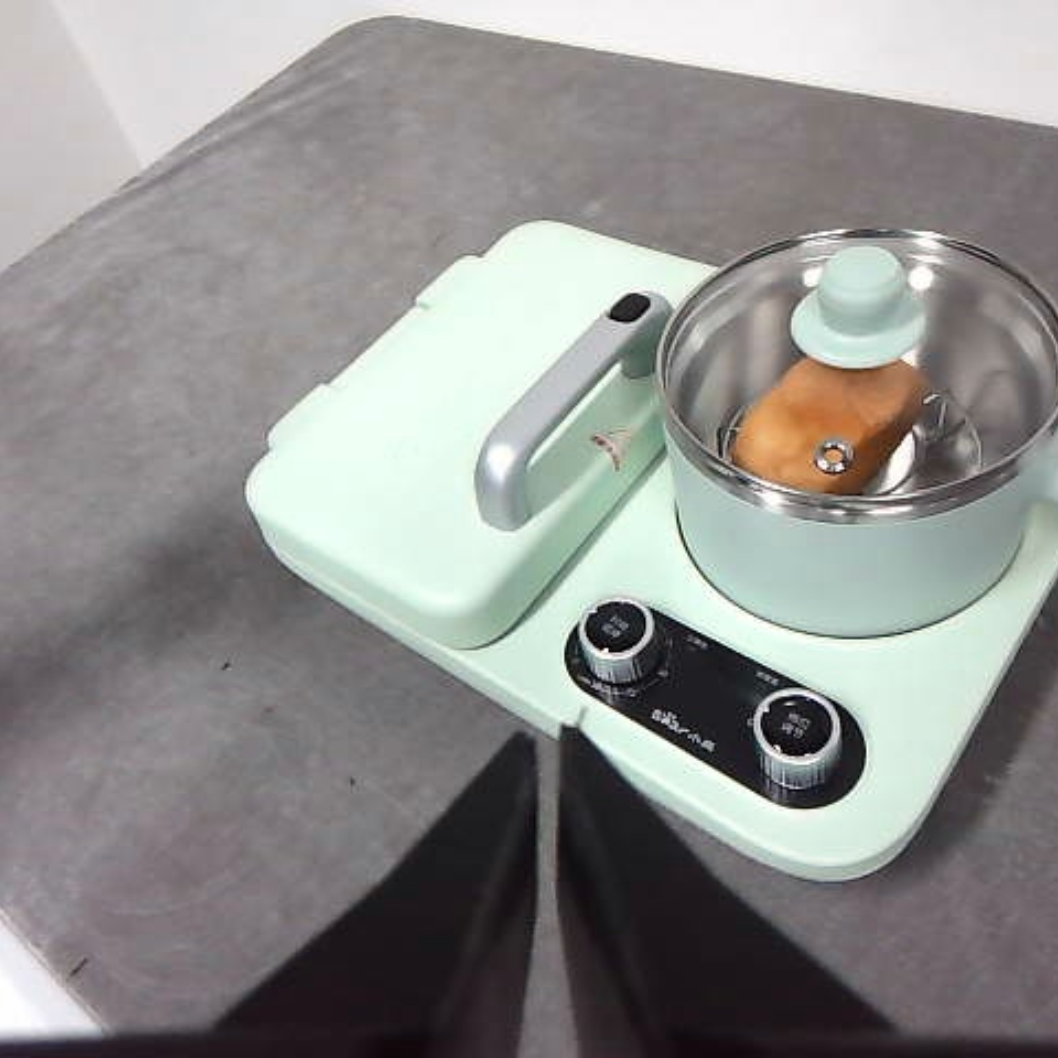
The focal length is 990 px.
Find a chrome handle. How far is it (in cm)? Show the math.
Location: (624, 336)
Edge pixels: (479, 510), (659, 296)
Apparent span = sqrt((659 - 479)^2 + (510 - 296)^2) = 280 px
Actual span ≈ 13.6 cm
Distance from the camera = focal length * actual span / apparent span = 990 * 13.6 / 280 = 48.1 cm
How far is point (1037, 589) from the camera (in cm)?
42.1
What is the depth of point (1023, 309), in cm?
39.9
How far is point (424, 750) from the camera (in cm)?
48.9
